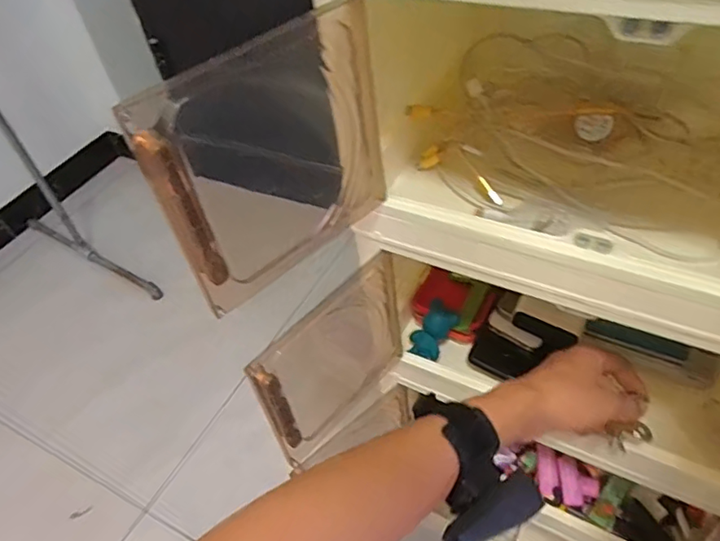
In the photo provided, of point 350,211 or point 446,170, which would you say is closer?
point 350,211

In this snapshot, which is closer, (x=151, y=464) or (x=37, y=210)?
(x=151, y=464)

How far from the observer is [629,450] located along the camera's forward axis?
482mm

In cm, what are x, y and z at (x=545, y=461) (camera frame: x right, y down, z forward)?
(21.8, 22.5, 65.8)

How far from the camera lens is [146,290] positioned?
128.0 cm

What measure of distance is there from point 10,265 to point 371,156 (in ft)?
4.728

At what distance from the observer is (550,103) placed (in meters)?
0.478

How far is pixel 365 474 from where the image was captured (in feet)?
1.146

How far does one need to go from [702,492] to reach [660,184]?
0.250m

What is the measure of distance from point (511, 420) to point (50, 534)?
90.4 cm

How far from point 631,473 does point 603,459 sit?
2.4 cm

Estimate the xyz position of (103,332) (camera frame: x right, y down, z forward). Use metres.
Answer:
(-0.583, 0.140, 1.272)

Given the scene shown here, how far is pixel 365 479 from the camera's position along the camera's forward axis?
1.138ft

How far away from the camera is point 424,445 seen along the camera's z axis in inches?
14.63

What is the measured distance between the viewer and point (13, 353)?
1283 mm

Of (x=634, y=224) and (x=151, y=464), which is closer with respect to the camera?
(x=634, y=224)

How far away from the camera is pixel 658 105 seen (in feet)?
1.508

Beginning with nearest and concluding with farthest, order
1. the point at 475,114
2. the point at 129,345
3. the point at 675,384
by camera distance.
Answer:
the point at 475,114, the point at 675,384, the point at 129,345

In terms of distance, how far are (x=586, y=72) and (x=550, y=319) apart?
0.231 metres

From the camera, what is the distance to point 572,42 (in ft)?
1.509

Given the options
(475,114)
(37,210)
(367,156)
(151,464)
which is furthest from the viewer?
(37,210)

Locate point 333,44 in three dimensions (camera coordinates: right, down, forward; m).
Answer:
(-0.016, -0.137, 0.340)

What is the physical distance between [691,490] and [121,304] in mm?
1176
